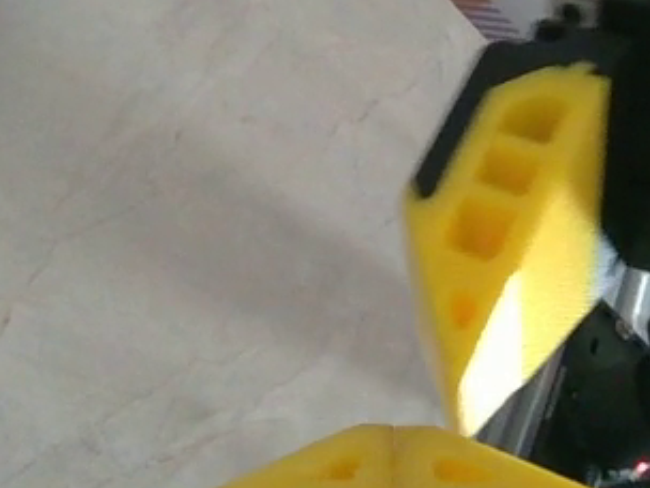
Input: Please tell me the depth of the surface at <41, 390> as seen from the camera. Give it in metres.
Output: 0.374 metres or so.
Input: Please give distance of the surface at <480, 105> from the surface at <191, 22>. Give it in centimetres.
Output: The distance is about 38.6 centimetres.
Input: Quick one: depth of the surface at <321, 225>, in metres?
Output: I'd estimate 0.499 metres.
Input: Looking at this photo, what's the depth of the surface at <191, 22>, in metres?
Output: 0.503 metres, roughly.
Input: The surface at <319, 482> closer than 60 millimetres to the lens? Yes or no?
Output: no
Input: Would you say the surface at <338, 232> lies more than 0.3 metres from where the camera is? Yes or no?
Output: yes
